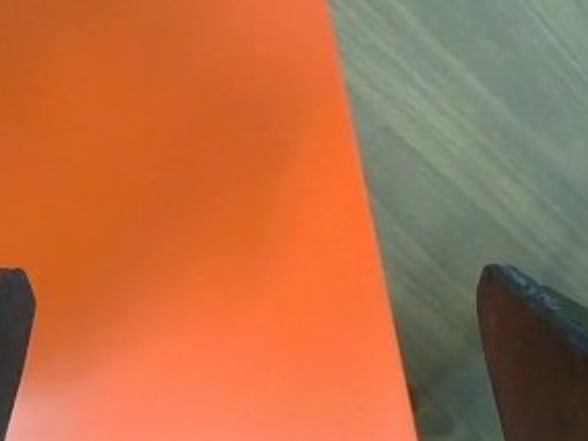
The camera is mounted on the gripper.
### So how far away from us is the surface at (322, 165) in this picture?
23 cm

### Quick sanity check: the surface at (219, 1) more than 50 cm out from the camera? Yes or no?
no

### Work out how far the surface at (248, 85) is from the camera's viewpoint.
22 cm

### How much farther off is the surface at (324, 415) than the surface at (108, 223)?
4 cm

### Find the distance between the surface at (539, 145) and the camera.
37 cm

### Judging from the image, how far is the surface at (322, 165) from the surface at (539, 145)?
17 cm

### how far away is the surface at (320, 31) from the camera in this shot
23 cm

